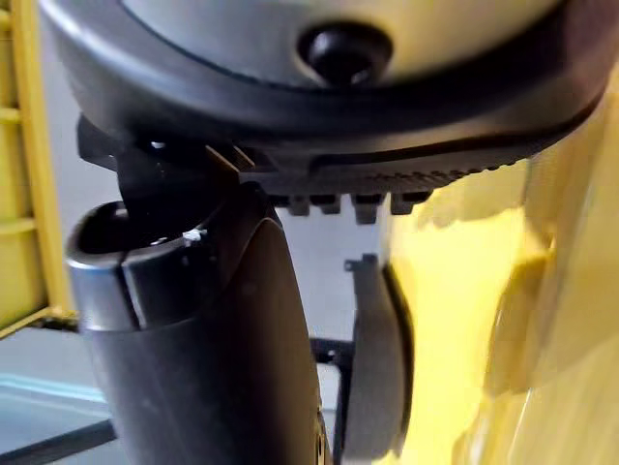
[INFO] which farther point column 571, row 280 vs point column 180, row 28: Point column 571, row 280.
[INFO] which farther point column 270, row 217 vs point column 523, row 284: Point column 523, row 284.
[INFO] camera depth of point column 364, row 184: 8.5 centimetres.
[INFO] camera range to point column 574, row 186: 8.6 centimetres.
